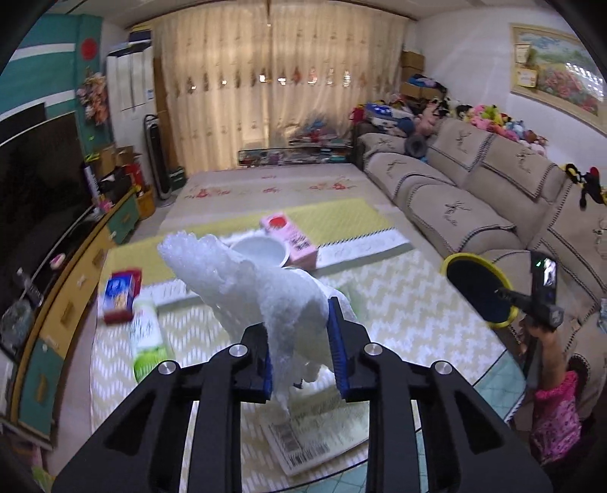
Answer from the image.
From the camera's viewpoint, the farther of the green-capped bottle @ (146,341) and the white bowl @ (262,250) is the white bowl.
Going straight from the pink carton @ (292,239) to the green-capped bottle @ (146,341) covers 25.8 centimetres.
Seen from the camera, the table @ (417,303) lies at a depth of 31.8 centimetres.
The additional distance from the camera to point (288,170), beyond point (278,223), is 184.7 centimetres.
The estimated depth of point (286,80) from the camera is 217.1 centimetres.
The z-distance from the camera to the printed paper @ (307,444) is 15.4 centimetres.
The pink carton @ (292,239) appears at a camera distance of 36.9 centimetres.
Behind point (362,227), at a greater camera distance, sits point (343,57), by 153.0 centimetres.
